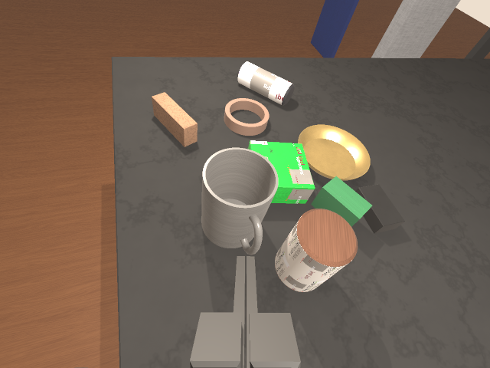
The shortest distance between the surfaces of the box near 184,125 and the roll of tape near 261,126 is 3 inches.
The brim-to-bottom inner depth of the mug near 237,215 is 5 inches.
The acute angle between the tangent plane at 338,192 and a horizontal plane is 0°.
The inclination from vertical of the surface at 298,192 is 0°.
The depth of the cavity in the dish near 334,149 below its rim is 1 inch.
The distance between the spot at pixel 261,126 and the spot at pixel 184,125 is 6 inches.
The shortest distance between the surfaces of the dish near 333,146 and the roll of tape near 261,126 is 3 inches.
